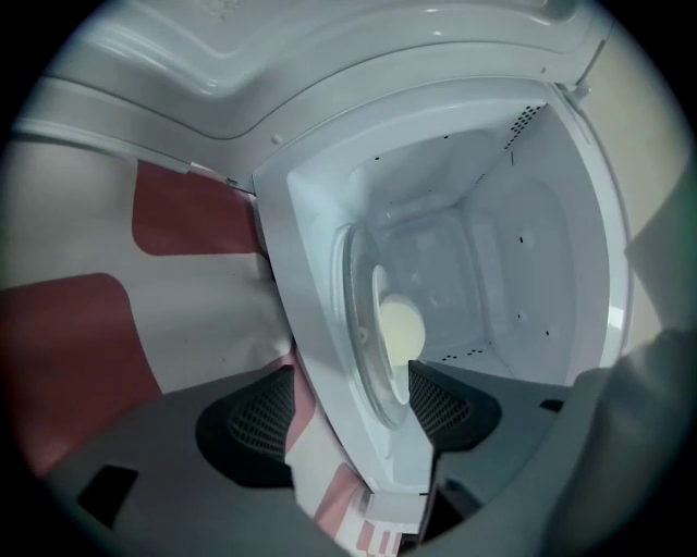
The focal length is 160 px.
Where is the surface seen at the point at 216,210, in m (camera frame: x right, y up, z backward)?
(-0.085, 0.046, -0.082)

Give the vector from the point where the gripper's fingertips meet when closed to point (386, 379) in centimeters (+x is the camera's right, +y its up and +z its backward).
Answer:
(2.0, -2.2, -0.6)

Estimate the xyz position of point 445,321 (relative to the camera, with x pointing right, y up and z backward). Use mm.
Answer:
(194, -78, -303)

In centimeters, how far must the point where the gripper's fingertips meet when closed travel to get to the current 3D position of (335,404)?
3.7

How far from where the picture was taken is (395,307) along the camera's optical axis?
15.8 cm

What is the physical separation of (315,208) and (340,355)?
100 millimetres

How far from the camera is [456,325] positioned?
0.296 m

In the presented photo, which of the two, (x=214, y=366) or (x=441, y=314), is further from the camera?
(x=441, y=314)

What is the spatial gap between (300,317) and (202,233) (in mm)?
76

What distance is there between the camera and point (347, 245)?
131 mm

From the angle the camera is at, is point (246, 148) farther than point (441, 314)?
No

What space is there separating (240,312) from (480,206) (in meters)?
0.308

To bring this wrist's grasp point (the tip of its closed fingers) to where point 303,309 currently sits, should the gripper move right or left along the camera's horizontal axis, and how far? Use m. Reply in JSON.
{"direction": "left", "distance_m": 0.036}

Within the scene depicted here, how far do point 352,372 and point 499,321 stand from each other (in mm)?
287

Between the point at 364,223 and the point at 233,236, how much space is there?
0.172 m

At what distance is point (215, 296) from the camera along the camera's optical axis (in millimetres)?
75

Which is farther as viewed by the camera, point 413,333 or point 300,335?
point 413,333

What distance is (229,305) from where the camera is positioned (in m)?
0.082

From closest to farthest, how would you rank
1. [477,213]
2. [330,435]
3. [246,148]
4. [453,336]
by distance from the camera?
[246,148] → [330,435] → [477,213] → [453,336]

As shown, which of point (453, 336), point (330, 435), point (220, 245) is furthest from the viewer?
point (453, 336)

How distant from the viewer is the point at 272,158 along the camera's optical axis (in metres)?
0.075

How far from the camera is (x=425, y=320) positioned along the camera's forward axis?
0.317m

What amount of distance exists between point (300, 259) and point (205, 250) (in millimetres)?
55

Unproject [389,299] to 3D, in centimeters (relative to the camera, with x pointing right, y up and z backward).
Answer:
(3.9, -1.7, -16.4)

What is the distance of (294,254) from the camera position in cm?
9.1

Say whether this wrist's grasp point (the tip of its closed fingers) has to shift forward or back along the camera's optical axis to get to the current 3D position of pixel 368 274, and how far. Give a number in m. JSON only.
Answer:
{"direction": "forward", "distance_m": 0.040}

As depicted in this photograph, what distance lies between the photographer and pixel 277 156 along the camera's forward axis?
0.074 meters
